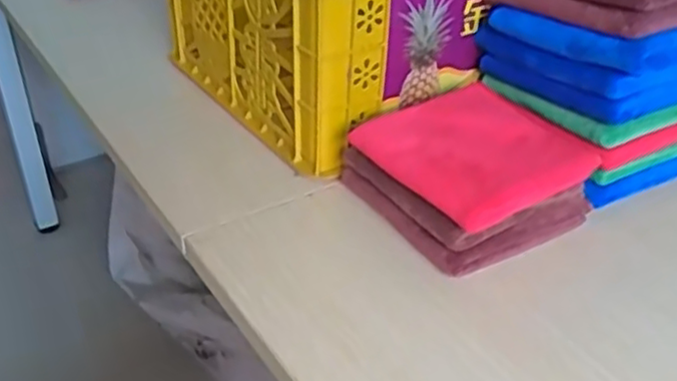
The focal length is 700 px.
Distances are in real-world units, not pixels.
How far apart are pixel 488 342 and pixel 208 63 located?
0.61 meters

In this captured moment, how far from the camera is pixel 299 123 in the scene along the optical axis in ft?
2.48

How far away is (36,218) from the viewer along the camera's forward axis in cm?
224.5

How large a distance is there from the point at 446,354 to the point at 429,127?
0.23 metres

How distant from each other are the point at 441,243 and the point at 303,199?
18.7 centimetres

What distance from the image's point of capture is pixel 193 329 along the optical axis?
1507 millimetres

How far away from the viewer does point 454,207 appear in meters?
0.59

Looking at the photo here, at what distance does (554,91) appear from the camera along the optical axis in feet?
2.34

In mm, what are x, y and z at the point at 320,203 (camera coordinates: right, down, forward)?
(-19, 13, 743)

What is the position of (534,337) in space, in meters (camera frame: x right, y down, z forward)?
(0.160, 0.120, 0.573)

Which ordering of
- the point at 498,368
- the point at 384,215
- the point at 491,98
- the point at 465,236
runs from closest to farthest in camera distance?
the point at 498,368 < the point at 465,236 < the point at 384,215 < the point at 491,98

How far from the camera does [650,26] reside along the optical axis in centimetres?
62.6

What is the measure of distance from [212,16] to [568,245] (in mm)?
536

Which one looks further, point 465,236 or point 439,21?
point 439,21

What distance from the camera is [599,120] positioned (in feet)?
2.23

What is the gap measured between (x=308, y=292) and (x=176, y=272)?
1.08 meters

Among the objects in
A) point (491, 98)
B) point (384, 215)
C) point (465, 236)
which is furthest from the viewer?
point (491, 98)

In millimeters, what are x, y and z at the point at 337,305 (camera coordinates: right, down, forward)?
(0, 104, 635)

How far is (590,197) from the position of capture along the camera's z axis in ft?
2.33

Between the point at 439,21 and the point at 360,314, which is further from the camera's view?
the point at 439,21

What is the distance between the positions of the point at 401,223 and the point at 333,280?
83 mm

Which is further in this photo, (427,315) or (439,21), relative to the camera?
(439,21)

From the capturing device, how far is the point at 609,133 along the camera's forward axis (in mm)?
678
